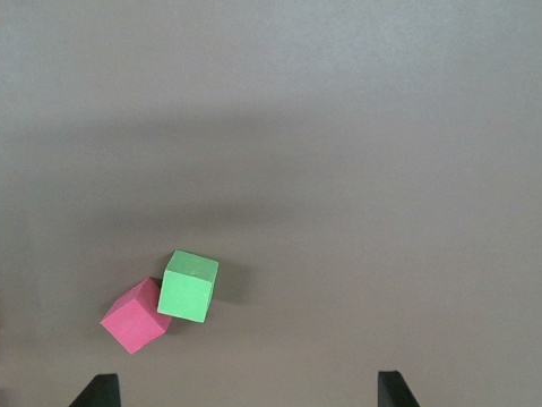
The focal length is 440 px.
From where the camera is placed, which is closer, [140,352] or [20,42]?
[20,42]

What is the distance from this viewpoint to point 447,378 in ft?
2.029

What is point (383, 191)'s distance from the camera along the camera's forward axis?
1.786ft

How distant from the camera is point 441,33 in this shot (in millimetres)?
491

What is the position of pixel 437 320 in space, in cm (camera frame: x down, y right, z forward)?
(16.1, 22.9, 59.2)

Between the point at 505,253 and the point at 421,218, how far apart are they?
0.124 meters

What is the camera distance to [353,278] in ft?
1.901

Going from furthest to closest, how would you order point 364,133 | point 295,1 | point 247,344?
1. point 247,344
2. point 364,133
3. point 295,1

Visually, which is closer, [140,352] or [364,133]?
[364,133]

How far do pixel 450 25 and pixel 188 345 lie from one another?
1.730ft

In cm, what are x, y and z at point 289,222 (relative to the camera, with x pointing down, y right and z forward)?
(2.5, 2.3, 56.1)

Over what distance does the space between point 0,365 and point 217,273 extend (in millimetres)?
365

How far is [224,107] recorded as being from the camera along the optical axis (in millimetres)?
524

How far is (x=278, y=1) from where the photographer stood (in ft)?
1.604

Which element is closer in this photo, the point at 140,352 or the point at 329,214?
the point at 329,214

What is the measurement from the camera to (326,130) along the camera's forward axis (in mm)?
526

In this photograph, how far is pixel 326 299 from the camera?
0.590 metres

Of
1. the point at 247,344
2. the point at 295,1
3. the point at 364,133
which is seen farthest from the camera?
the point at 247,344

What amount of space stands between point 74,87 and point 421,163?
1.397 ft

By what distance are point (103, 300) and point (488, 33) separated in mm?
587

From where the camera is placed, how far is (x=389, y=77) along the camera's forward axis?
50.6 cm

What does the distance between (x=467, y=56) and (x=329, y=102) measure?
0.163 m

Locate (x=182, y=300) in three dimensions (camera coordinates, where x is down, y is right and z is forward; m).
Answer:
(0.119, -0.107, 0.532)
